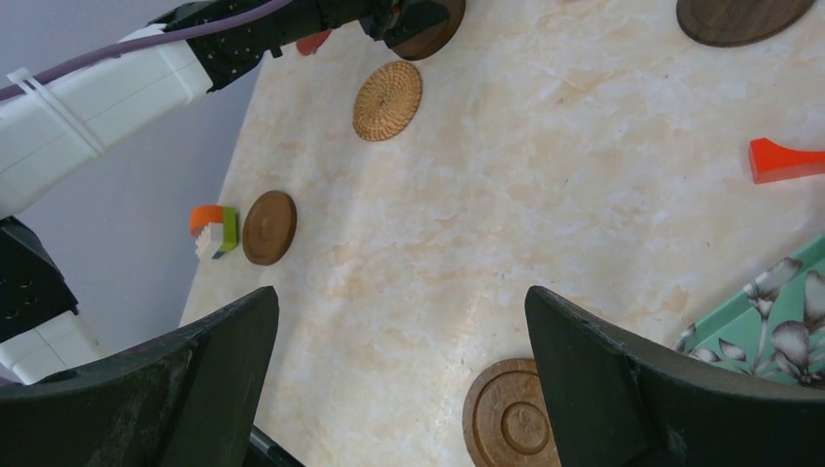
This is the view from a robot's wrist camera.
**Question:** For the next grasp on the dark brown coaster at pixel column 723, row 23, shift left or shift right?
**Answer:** right

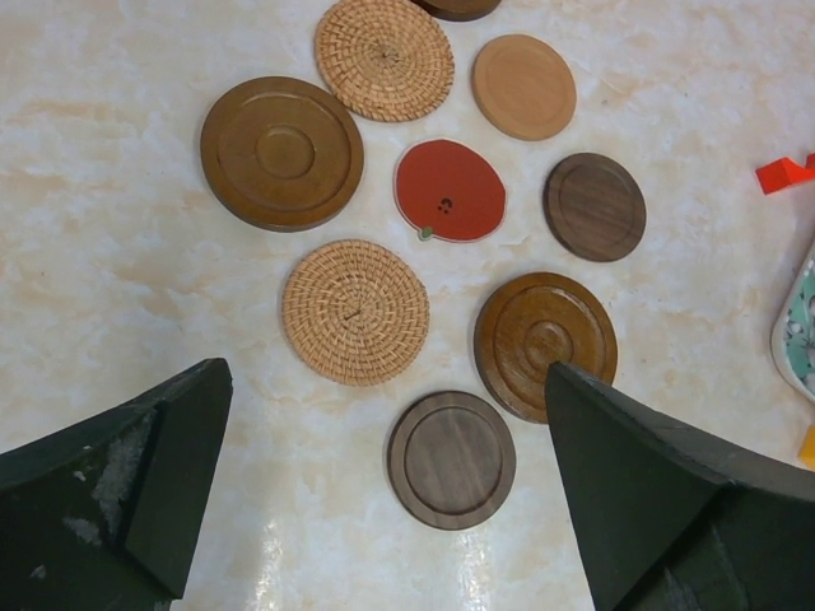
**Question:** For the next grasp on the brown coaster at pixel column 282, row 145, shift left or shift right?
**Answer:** left

